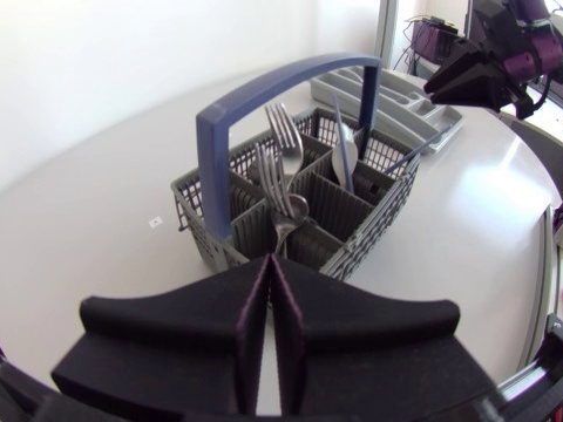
Q: Which of these two is further from the camera: pixel <474, 67>, pixel <341, 22>? Reply in plain English.
A: Looks like pixel <341, 22>.
Q: Which of these two is further from the camera: pixel <104, 314>, pixel <198, 26>? Reply in plain English.
A: Looks like pixel <198, 26>.
Q: Which of these two is further from the camera: pixel <475, 327>, pixel <182, 65>? Reply in plain English.
A: Looks like pixel <182, 65>.
Q: Depth estimate for pixel <258, 26>, please. Give it in mm. No need to be exact. Reply in plain English.
A: About 680 millimeters.
